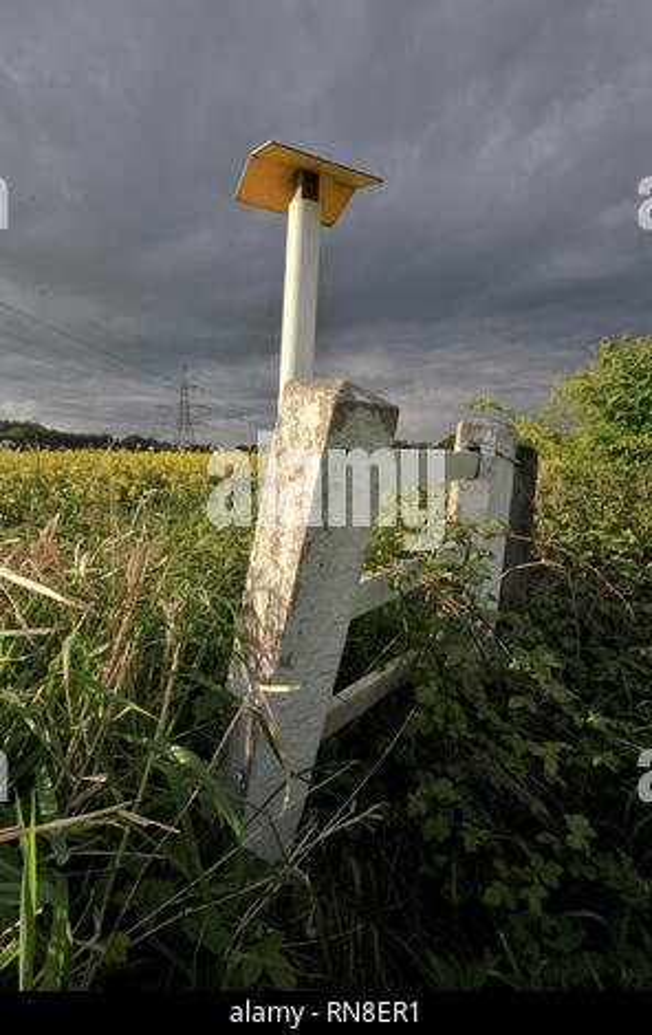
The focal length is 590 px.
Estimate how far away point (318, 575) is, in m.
1.224
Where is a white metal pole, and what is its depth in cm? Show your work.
Location: (300, 282)
Endpoints: (280, 399), (309, 172)
Size in the image = sqrt((309 - 280)^2 + (399 - 172)^2) = 229 px
Actual size ≈ 85.0 cm
Distance = focal length * actual size / size in the image = 590 * 85.0 / 229 = 219.0 cm
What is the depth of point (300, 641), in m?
1.240
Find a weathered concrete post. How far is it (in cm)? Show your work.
Location: (298, 606)
Endpoints: (258, 853), (333, 382)
Size in the image = sqrt((333 - 258)^2 + (853 - 382)^2) = 477 px
Actual size ≈ 99.7 cm
Distance = focal length * actual size / size in the image = 590 * 99.7 / 477 = 123.3 cm
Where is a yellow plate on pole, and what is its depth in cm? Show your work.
Location: (280, 179)
Endpoints: (243, 175), (382, 181)
Size in the image = sqrt((382 - 243)^2 + (181 - 175)^2) = 139 px
Actual size ≈ 53.2 cm
Distance = focal length * actual size / size in the image = 590 * 53.2 / 139 = 225.8 cm
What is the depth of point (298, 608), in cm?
122.0
